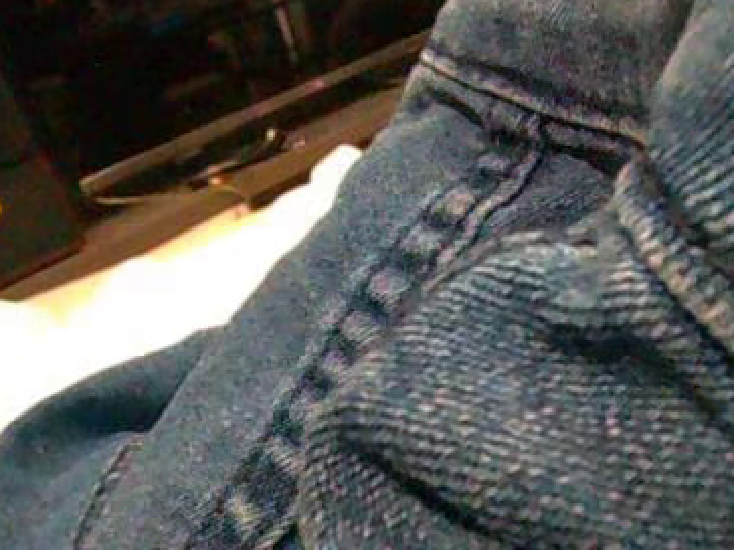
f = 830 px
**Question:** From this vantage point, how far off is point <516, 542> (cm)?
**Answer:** Maybe 6 centimetres.

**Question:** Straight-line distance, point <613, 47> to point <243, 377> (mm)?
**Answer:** Estimated: 59 millimetres.

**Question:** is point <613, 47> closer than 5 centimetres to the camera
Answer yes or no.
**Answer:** No.

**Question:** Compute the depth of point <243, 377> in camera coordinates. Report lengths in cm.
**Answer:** Somewhere near 11 centimetres.

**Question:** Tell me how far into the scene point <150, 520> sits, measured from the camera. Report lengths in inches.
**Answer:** I'd say 4 inches.

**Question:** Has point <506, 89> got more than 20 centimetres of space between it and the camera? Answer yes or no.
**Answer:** No.

